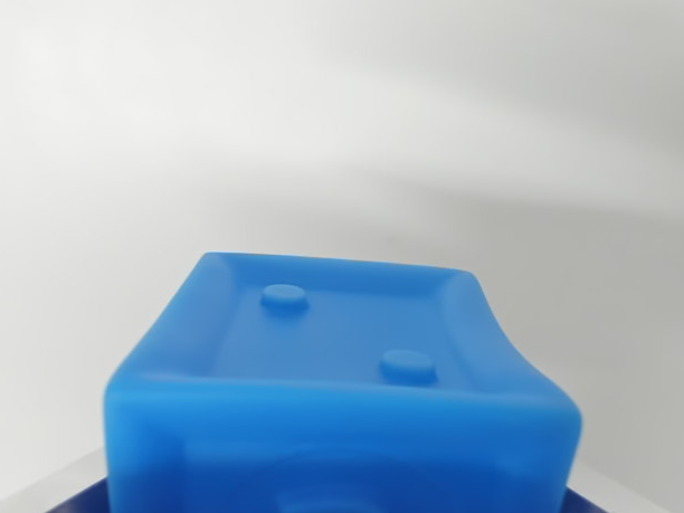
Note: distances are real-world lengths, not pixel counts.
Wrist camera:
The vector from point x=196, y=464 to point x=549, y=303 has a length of 17cm.
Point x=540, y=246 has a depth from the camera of 21cm.
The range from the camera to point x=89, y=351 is 22cm.
